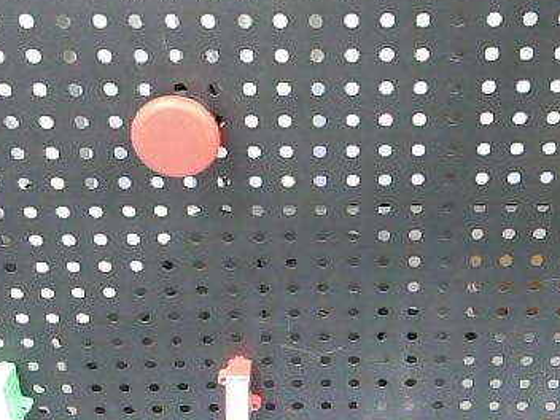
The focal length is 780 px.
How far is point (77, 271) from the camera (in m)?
0.402
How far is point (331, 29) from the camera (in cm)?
34.9
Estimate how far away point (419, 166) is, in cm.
37.9
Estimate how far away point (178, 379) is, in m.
0.434
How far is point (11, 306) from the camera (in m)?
0.413
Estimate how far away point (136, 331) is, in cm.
41.8
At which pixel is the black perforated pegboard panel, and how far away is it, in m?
(301, 218), 0.392 m
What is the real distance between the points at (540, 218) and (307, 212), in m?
0.116
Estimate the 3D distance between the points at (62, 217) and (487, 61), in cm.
22.0
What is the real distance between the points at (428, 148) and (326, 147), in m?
0.049
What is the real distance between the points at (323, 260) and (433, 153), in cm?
8.1
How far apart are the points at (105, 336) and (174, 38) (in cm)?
17.0
